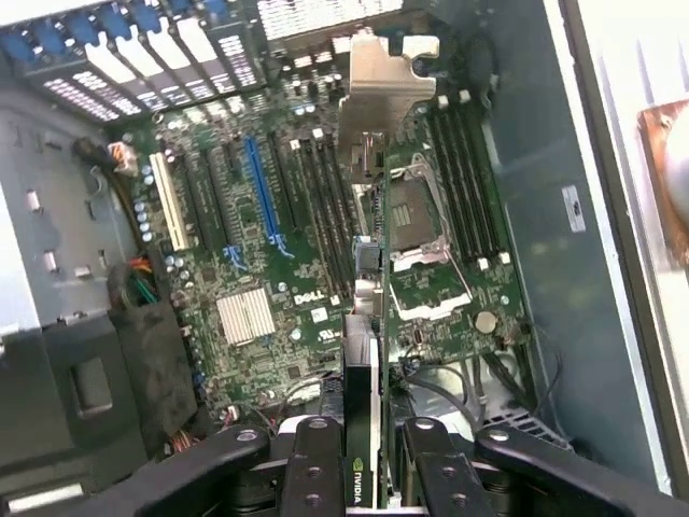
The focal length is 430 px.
How much more distant from the viewpoint is the motherboard located at (247,312) than the gpu located at (363,355)? Answer: I'd say 9.3 in.
What's the distance from my viewpoint to pixel (270,155)? Answer: It's 14.9 in away.
Which is the more faraway one, pixel (581,437) or pixel (528,369)? Answer: Pixel (528,369).
How far back from the lens is pixel (507,226)? Answer: It's about 15.2 in away.
Is pixel (23,271) further back in the scene than pixel (151,434)? Answer: No
How much distance separates the camera from pixel (48,346)? Answer: Close to 9.3 in.
Kindly provide the distance between the gpu located at (363,355) and the motherboard located at (247,312). Answer: Somewhere around 10.0 in.
